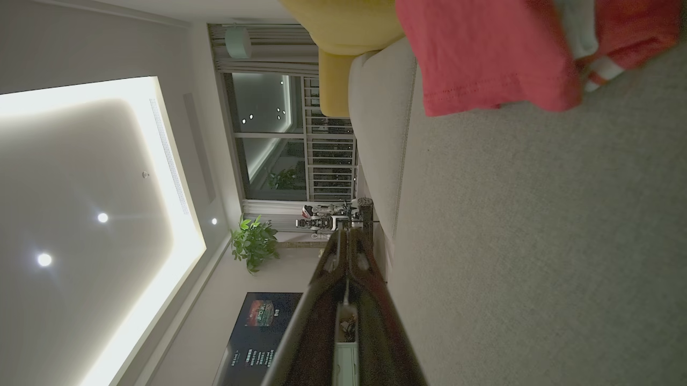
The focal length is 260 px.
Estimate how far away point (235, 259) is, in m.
4.012
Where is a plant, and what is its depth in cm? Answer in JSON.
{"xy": [254, 237], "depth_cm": 392.4}
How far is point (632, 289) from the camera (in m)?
0.106
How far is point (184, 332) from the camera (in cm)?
296.8
